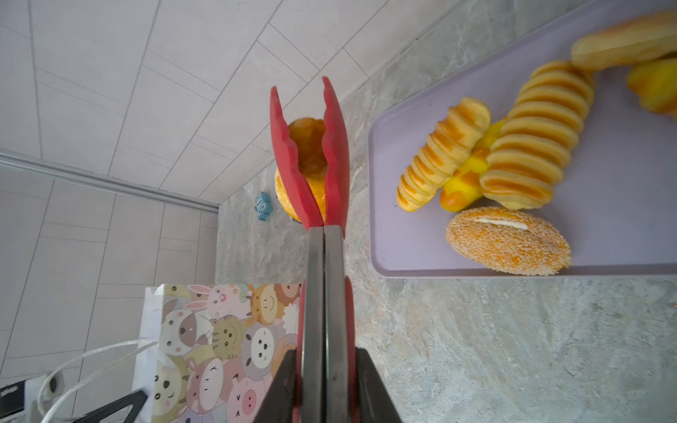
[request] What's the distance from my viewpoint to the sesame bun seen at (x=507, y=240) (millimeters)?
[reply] about 235 millimeters
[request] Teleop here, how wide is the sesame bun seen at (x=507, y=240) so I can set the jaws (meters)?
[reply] about 0.060 meters
